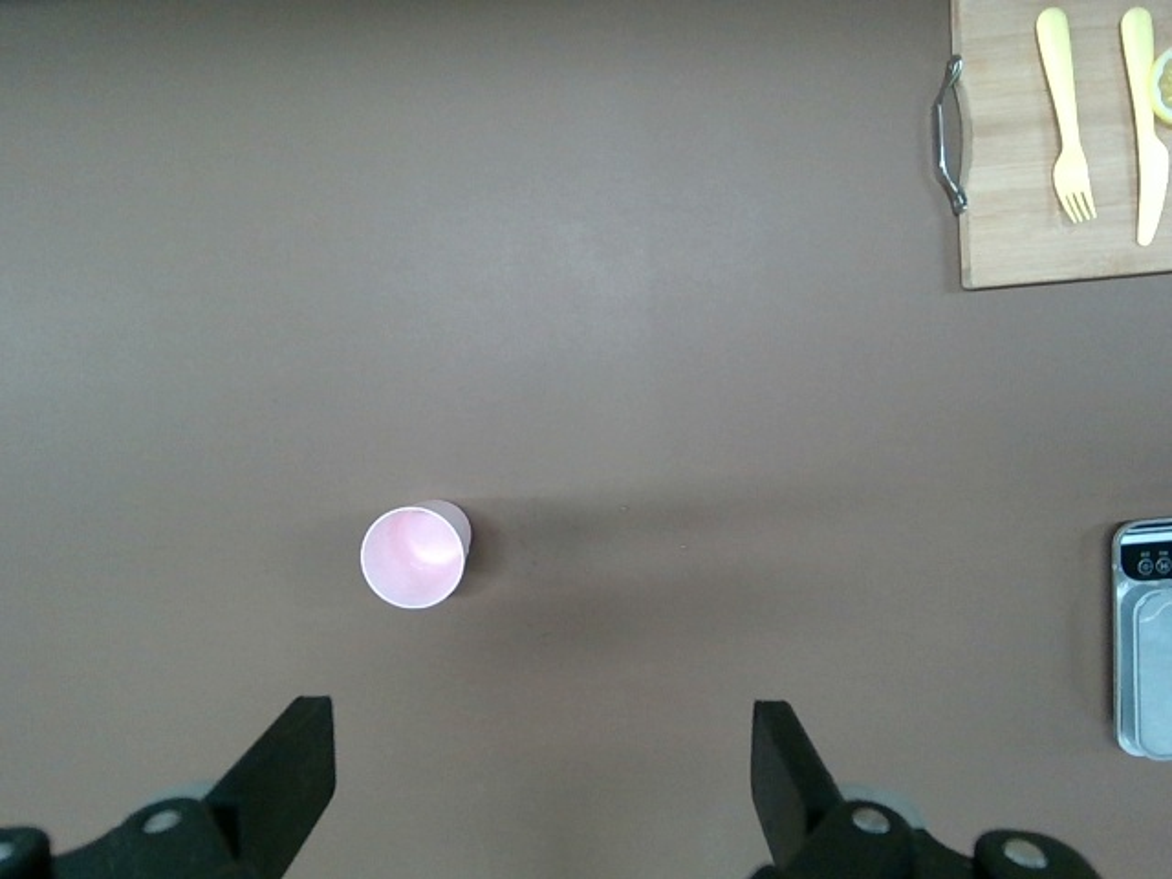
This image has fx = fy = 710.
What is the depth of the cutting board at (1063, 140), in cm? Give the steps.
True size ≈ 13.1 cm
Opposite edges: (963, 144), (1134, 138)
Apparent size = √((1134 − 963)² + (144 − 138)²) = 171 px
Depth = focal length × true size / apparent size = 710 × 13.1 / 171 = 54.4 cm
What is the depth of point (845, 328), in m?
0.578
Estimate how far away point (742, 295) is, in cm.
57.5
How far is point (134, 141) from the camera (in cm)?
56.6
